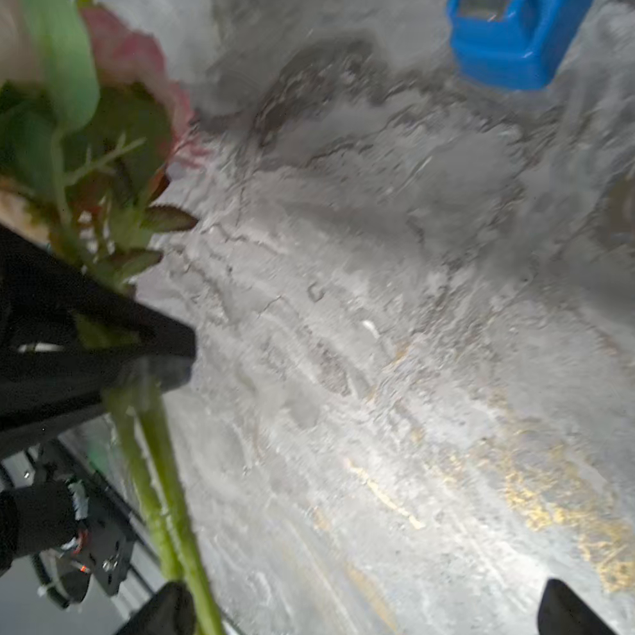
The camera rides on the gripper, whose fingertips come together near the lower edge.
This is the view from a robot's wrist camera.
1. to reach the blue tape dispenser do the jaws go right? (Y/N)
Y.
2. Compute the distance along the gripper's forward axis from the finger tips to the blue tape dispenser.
16.7cm.
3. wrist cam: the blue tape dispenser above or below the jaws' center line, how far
12.7cm up.
